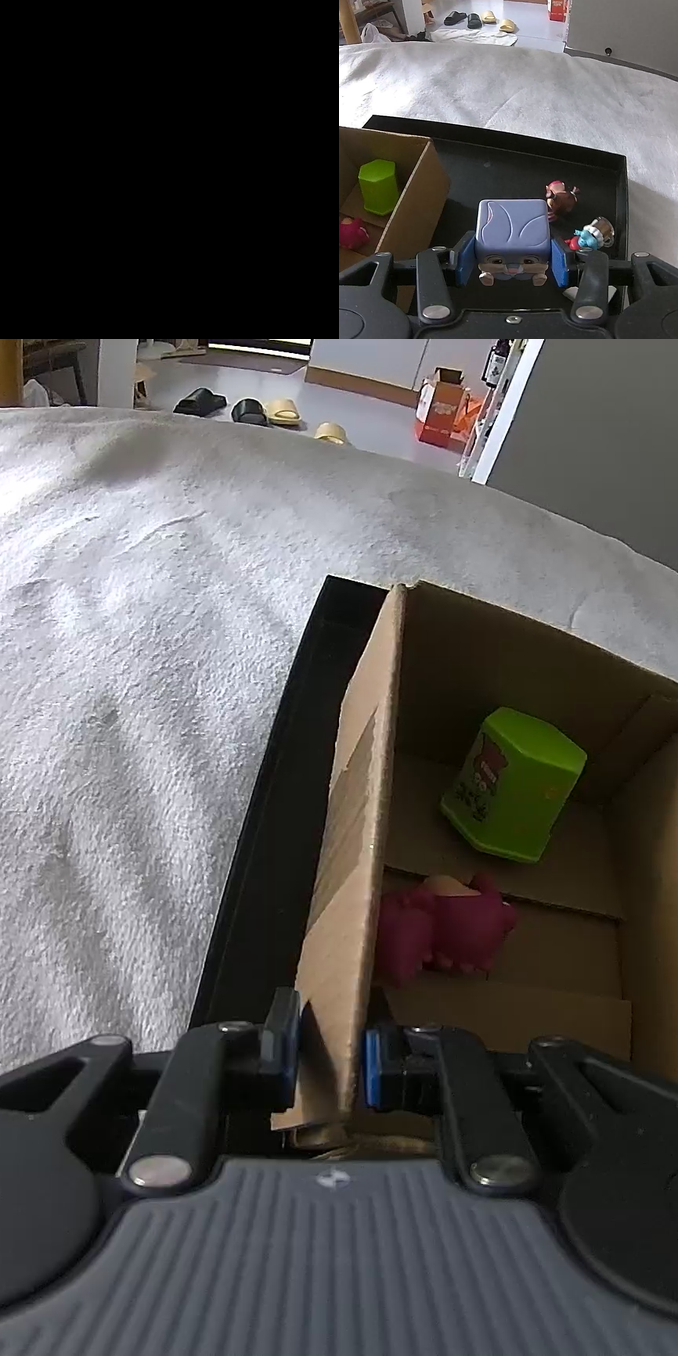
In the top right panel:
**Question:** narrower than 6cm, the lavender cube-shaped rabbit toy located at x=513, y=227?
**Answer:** yep

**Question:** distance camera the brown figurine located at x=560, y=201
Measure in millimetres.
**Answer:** roughly 312mm

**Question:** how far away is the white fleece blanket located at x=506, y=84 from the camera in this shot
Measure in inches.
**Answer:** roughly 21in

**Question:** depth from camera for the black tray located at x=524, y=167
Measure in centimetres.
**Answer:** roughly 38cm

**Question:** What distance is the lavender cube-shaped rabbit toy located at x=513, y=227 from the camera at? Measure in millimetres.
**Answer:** roughly 132mm

